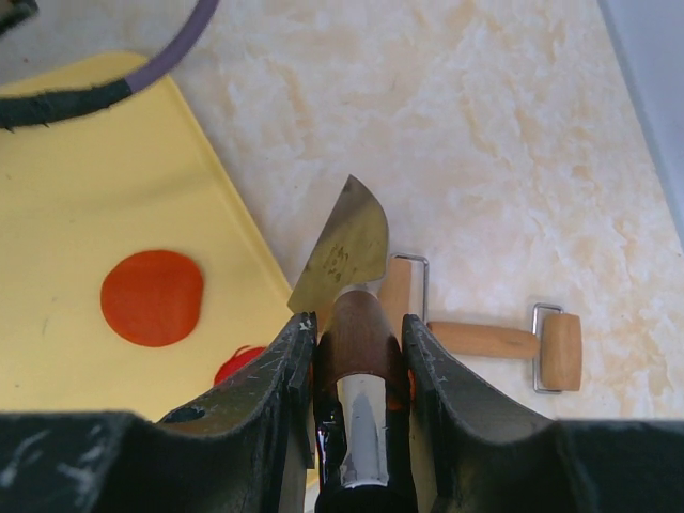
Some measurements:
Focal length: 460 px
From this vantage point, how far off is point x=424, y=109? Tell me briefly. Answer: About 0.376m.
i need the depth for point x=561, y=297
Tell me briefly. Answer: 0.386m, roughly.
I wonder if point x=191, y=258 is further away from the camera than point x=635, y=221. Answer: no
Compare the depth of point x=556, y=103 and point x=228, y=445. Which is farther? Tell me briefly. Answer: That's point x=556, y=103.
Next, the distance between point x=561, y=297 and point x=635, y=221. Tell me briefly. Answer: Around 0.116m, point to point.
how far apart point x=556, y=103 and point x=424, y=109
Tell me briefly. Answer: ~0.135m
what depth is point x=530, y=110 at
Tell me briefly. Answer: The depth is 0.402m.
